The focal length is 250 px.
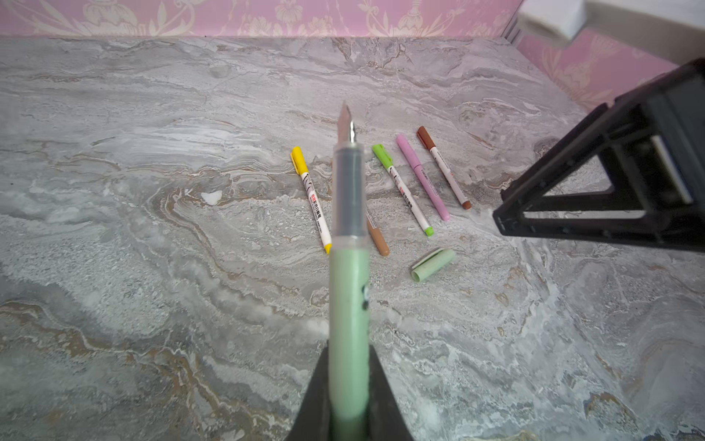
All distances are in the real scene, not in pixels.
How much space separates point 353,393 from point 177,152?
331 millimetres

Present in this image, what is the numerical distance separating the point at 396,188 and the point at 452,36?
524 millimetres

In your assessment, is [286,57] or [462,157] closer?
[462,157]

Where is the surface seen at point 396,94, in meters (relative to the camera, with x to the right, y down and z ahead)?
(0.081, -0.199, 0.434)

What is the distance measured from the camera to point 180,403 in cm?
18.6

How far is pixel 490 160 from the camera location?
0.390 metres

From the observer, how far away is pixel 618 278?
1.044ft

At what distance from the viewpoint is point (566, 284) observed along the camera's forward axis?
0.299 metres

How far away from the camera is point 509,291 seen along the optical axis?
282 mm

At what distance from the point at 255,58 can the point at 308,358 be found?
16.94 inches

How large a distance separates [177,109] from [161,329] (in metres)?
0.263

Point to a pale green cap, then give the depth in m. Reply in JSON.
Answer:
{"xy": [432, 265], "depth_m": 0.269}

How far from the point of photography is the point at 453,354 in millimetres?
238

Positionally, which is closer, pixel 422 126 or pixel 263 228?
pixel 263 228

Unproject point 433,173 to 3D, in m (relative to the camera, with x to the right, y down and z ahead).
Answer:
(0.118, -0.057, 0.353)

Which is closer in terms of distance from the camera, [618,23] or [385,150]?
[618,23]

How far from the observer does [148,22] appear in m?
0.408

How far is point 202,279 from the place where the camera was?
23.1 centimetres
